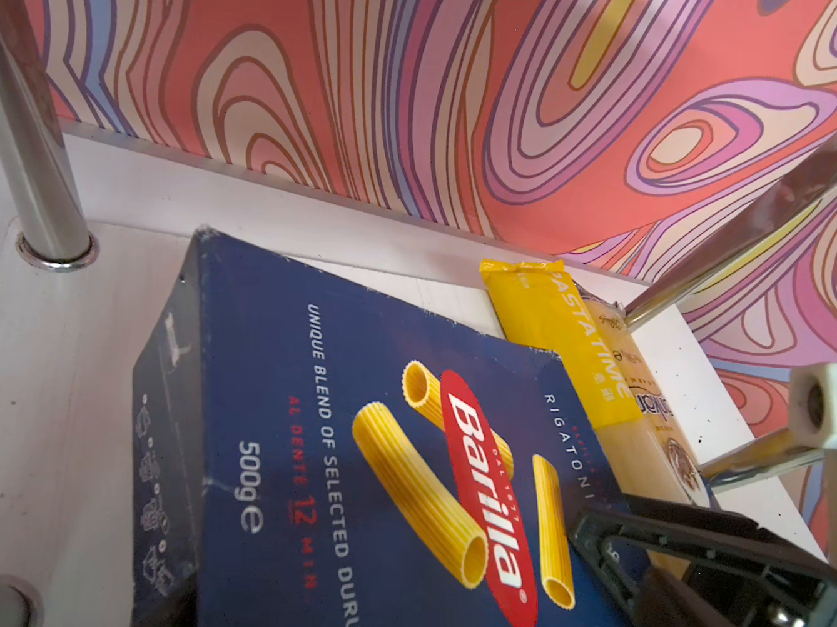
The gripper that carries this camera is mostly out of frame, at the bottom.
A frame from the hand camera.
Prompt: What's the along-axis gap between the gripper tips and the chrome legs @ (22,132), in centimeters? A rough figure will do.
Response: 12 centimeters.

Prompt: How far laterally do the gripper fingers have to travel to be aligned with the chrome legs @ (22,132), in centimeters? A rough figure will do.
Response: 15 centimeters left.

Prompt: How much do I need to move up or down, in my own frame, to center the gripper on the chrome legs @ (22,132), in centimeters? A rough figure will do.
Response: 9 centimeters up.

